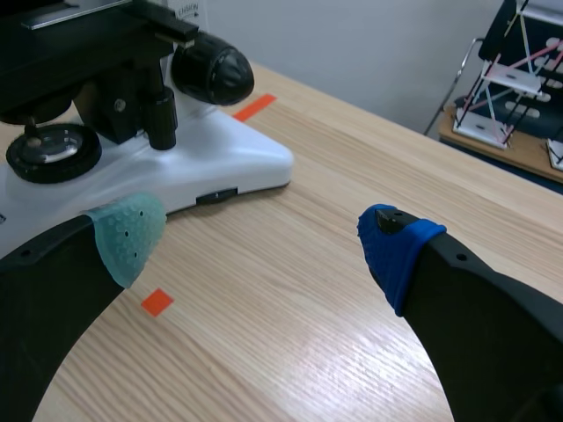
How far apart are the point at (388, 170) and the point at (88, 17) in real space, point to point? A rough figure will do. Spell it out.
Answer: Thirty-four centimetres
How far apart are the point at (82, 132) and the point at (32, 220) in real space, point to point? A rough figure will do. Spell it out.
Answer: Eight centimetres
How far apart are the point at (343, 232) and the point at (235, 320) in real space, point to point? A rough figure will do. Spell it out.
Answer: Fourteen centimetres
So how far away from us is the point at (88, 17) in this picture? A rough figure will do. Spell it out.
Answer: Twenty centimetres
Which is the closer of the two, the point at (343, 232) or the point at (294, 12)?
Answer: The point at (343, 232)
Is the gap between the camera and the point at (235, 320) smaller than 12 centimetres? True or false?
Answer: False
